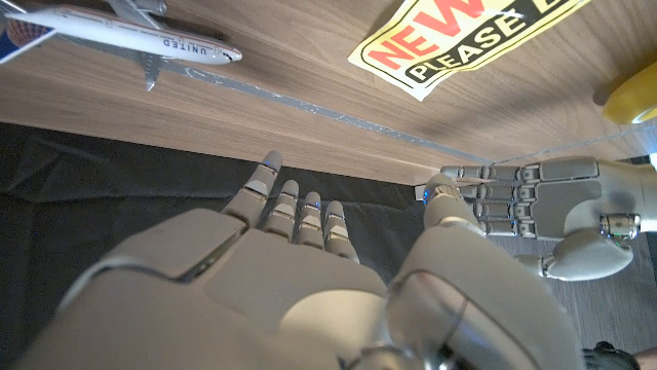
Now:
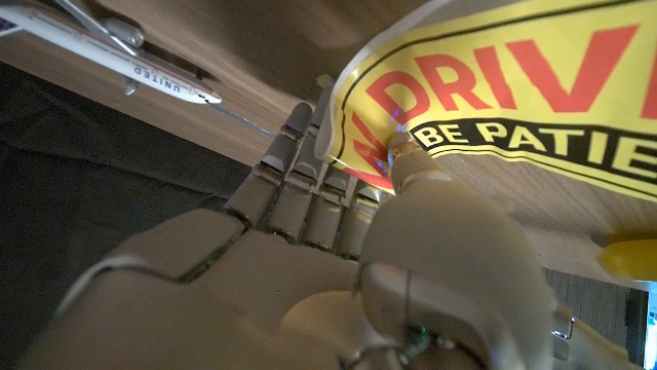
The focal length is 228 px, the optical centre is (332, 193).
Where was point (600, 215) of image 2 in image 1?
[598, 58]
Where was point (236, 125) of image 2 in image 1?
[247, 102]
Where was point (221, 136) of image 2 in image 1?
[230, 126]
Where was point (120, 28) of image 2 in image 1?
[146, 2]
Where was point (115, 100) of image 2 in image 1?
[121, 125]
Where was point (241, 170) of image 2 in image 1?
[250, 167]
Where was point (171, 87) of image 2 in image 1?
[198, 51]
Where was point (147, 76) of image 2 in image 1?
[175, 46]
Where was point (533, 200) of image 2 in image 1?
[535, 69]
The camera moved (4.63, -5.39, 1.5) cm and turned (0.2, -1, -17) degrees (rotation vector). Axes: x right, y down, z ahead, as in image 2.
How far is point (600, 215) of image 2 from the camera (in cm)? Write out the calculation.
In image 1: (598, 58)
Lens distortion: small, but non-square pixels can throw off triangulation
Estimated depth: about 18.9 cm
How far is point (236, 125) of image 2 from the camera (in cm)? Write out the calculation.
In image 1: (247, 102)
Lens distortion: small, but non-square pixels can throw off triangulation
Estimated depth: about 26.2 cm
